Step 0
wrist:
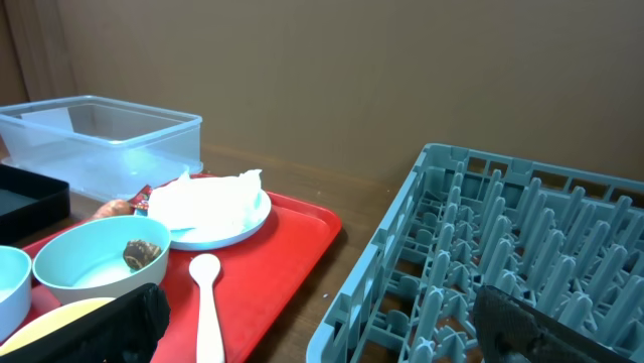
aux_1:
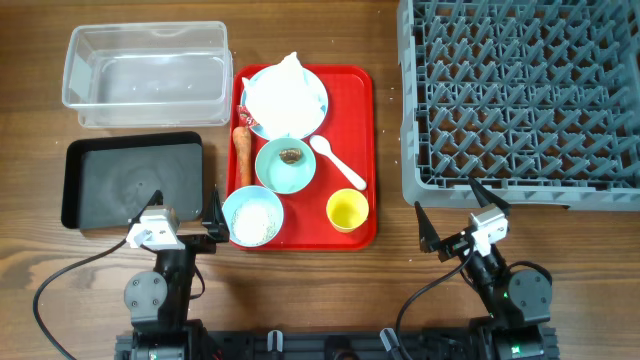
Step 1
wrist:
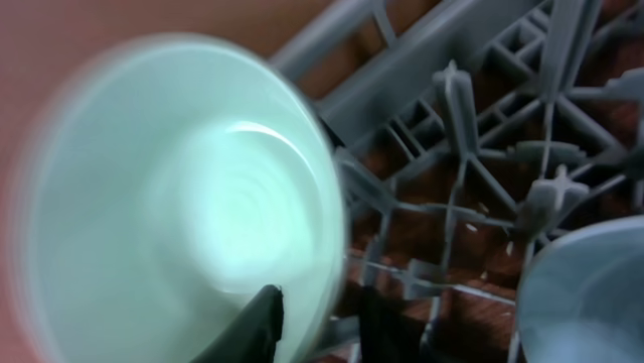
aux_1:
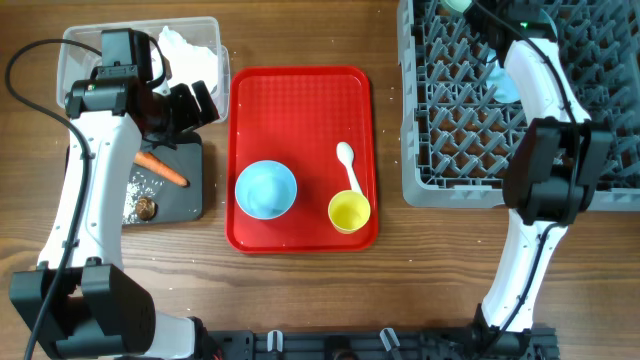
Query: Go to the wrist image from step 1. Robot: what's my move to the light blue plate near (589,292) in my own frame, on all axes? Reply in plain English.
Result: Roughly 0.07 m to the right, 0.01 m up and 0.00 m back.
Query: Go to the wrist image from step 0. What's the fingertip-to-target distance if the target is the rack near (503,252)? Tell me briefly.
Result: Around 0.35 m to the rack near (503,252).
